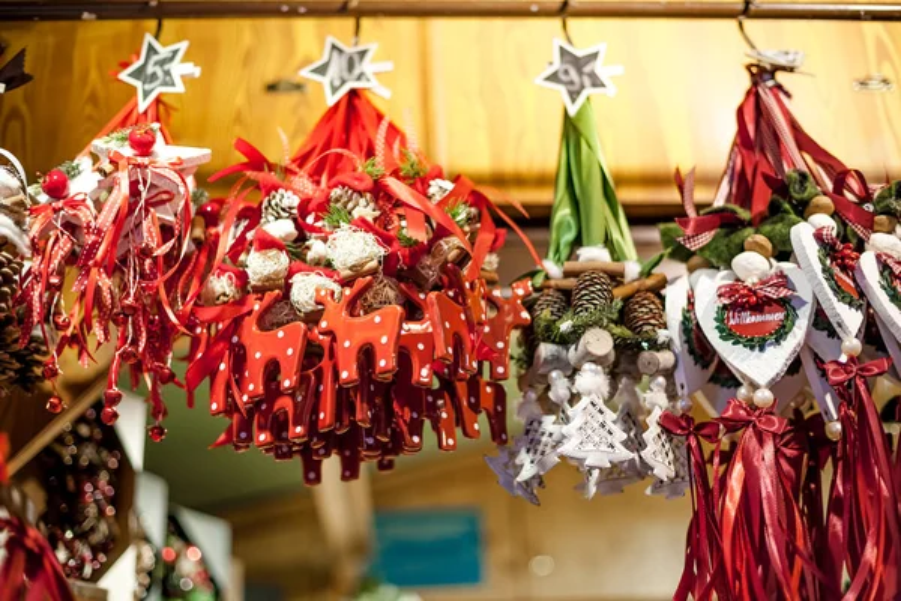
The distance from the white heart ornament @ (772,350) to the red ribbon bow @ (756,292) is 0.05 metres.
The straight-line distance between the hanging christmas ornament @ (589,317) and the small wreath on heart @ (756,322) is 0.14 metres.
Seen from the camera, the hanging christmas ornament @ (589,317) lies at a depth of 1.46 metres.
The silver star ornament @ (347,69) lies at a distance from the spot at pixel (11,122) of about 0.40 metres.
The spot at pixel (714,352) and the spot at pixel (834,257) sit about 0.13 metres from each other.
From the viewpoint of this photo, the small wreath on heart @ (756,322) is 1.43 metres away.
